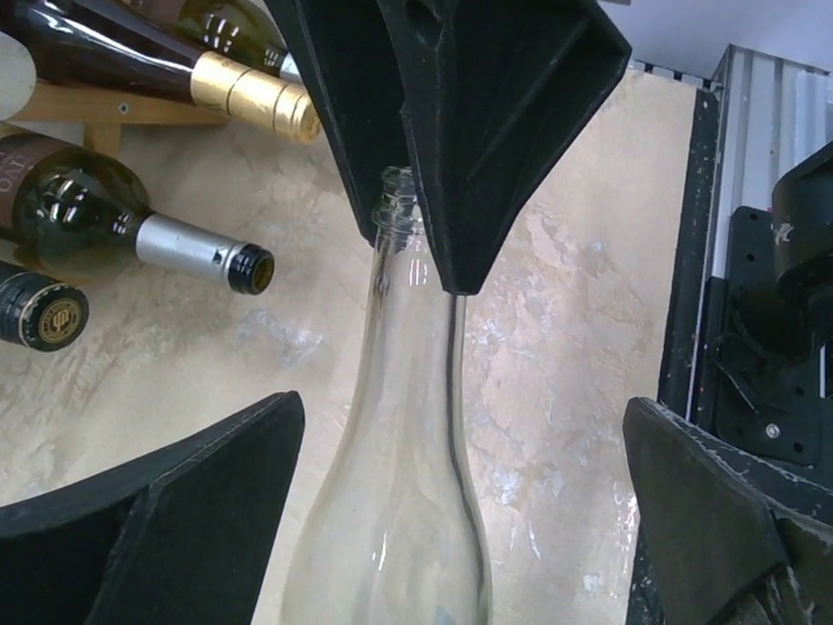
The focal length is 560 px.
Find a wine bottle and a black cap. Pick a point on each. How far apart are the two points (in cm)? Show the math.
Wine bottle: pixel (51, 195), depth ≈ 29.5 cm
Black cap: pixel (250, 270), depth ≈ 30.5 cm
Difference across the image ≈ 11.0 cm
Depth difference = 30.5 - 29.5 = 1.0 cm
Straight-line distance = sqrt(difference across the image^2 + depth difference^2) = sqrt(11.0^2 + 1.0^2) = 11.0 cm
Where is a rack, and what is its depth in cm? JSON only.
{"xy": [102, 110], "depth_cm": 33.7}
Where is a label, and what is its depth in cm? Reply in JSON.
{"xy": [17, 152], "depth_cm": 29.4}
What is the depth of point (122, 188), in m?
0.315
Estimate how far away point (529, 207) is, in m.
0.450
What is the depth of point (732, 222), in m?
0.451
